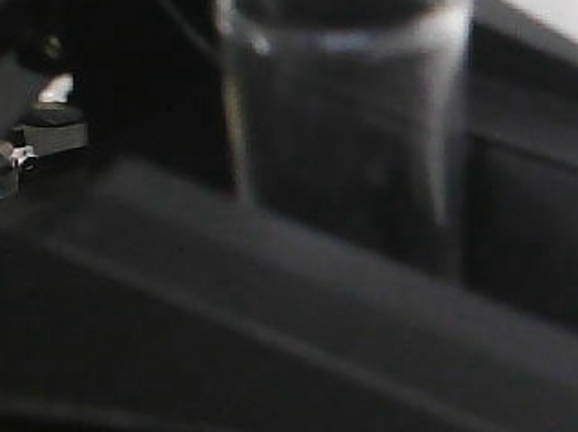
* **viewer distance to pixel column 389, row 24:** 0.085 metres
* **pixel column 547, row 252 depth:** 0.089 metres
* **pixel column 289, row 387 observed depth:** 0.058 metres
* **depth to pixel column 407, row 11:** 0.084 metres
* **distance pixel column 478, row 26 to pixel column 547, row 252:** 0.024 metres
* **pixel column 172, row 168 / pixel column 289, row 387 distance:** 0.078 metres
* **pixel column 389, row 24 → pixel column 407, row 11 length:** 0.002 metres
